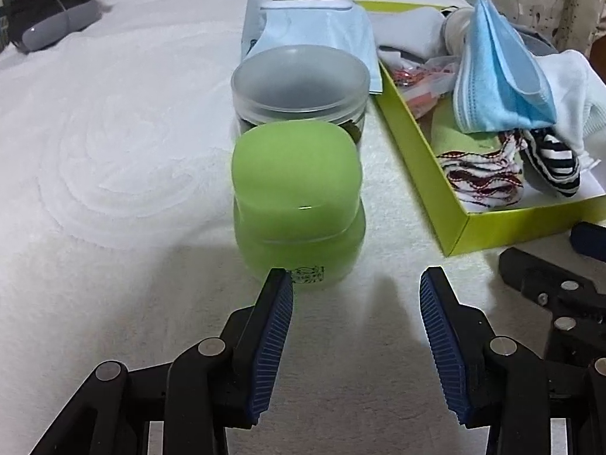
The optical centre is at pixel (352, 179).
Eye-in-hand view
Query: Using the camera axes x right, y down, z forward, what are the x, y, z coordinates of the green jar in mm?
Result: (-21, -4, 125)
